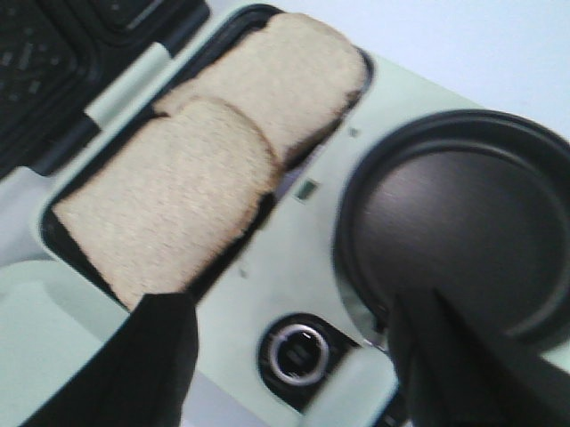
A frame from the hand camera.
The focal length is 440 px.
estimated 3D distance, point (276,358) to point (273,309) (cm) = 3.6
estimated 3D distance, point (296,51) to point (280,109) (cm) = 5.1
estimated 3D distance, point (232,79) to point (129,49) (cm) = 7.8
camera proximity point (273,309) vs point (221,30) = point (273,309)
depth difference (point (129,49) farther than point (276,358)) (cm) = 7.8
camera range to point (280,109) (cm) = 30.7
